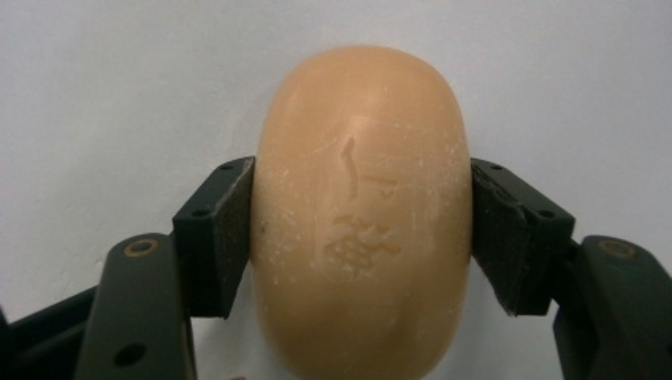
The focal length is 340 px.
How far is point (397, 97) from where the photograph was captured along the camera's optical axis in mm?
85

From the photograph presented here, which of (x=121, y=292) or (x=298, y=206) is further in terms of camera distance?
(x=298, y=206)

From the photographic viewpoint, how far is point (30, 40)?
4.63 inches

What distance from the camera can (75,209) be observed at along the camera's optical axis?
11.1 cm

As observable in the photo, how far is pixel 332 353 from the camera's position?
0.263ft

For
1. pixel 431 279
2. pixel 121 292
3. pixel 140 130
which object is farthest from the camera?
pixel 140 130

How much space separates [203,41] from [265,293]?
0.089 meters

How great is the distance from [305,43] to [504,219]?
8.6 cm

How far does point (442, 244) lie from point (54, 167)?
125 mm

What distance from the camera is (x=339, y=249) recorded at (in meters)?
0.077

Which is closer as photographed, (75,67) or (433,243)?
(433,243)

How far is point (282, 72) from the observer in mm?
117

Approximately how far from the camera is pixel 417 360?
0.276ft

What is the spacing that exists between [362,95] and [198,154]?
0.199 ft

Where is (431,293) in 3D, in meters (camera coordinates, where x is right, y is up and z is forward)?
(0.023, -0.025, 0.082)

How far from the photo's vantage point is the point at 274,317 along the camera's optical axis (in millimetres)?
84

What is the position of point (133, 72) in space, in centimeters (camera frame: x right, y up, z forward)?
(-6.9, 4.0, 11.7)

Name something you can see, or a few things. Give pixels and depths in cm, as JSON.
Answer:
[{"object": "rounded tan soap bar", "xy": [360, 209], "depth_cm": 7.8}]
